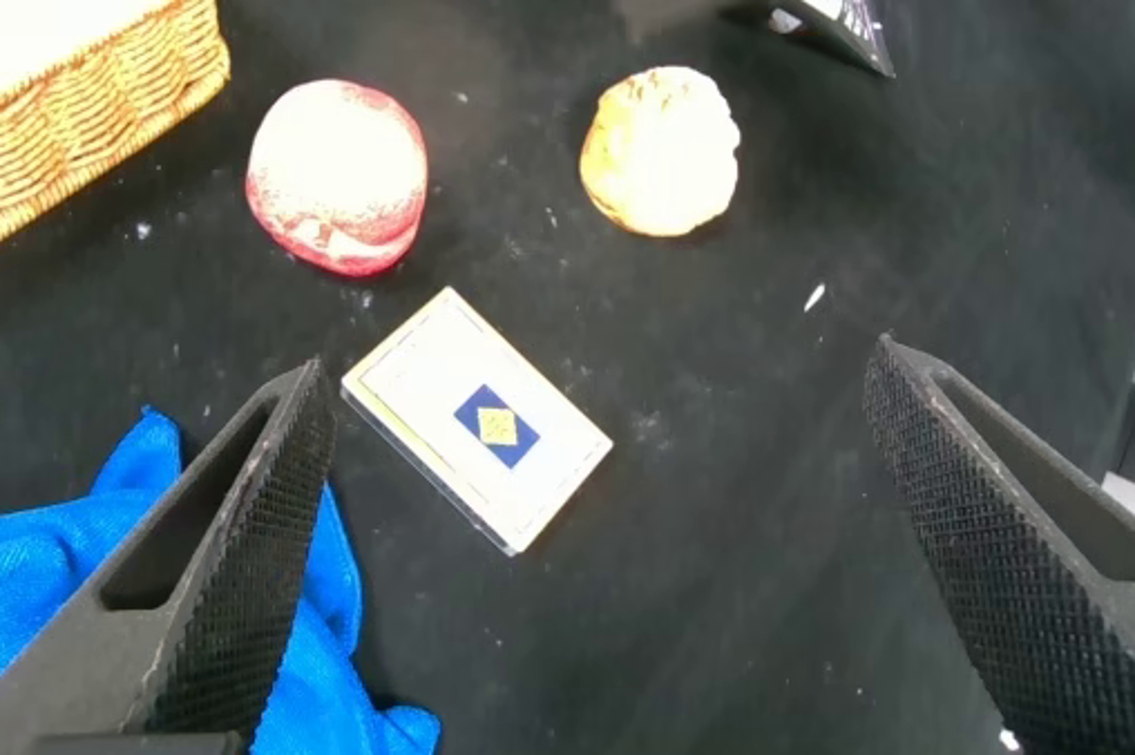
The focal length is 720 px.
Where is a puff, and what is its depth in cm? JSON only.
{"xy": [664, 153], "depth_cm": 33.2}
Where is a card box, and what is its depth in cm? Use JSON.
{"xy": [481, 418], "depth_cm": 28.9}
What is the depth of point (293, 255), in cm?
30.4
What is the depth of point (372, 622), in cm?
26.9
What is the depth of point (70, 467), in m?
0.255
